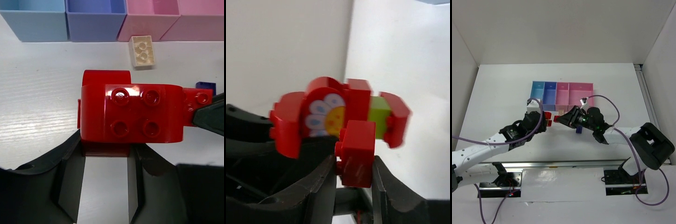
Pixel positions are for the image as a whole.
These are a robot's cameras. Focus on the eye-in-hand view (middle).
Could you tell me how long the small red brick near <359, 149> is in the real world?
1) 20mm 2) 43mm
2)
